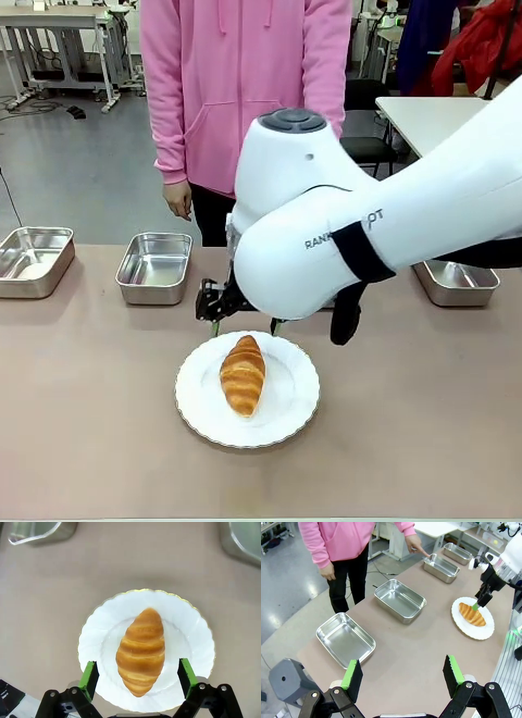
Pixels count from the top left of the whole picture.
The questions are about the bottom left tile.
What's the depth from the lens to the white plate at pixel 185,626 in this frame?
7.9 inches
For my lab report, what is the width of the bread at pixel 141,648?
2.6 inches
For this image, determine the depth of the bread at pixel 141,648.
7.3 inches
